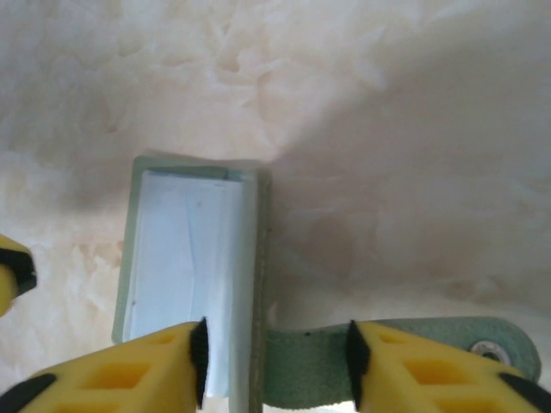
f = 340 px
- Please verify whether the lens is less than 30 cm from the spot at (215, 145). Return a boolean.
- true
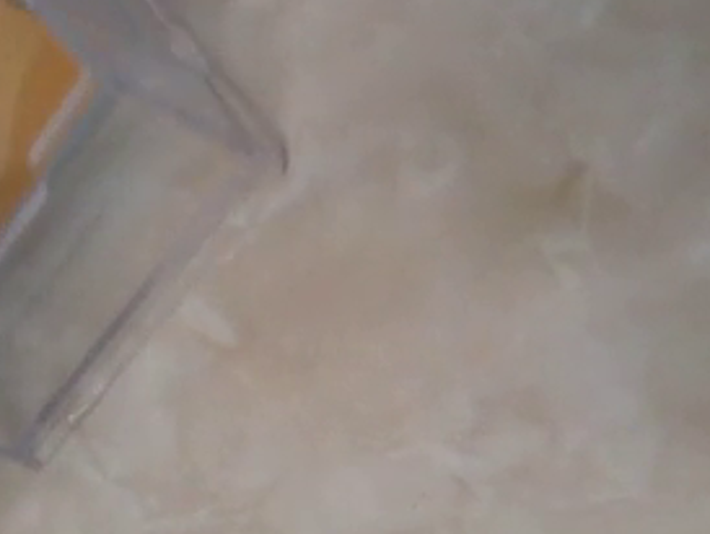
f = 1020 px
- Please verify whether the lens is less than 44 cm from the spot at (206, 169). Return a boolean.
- true
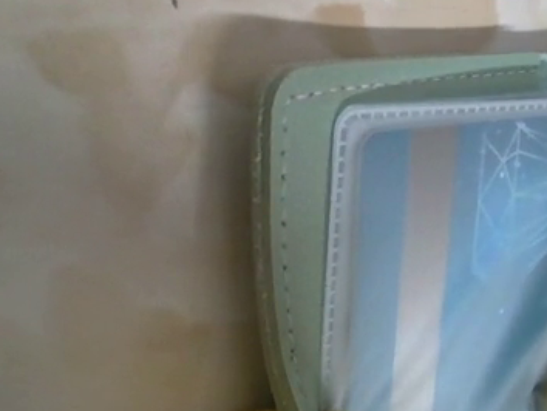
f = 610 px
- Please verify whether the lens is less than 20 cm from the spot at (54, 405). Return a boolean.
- true
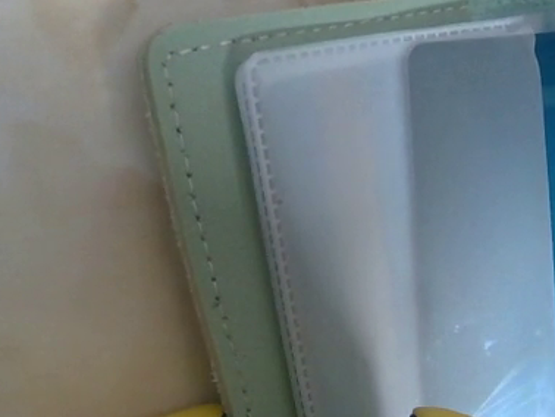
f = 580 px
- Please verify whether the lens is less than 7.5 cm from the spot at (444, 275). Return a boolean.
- false
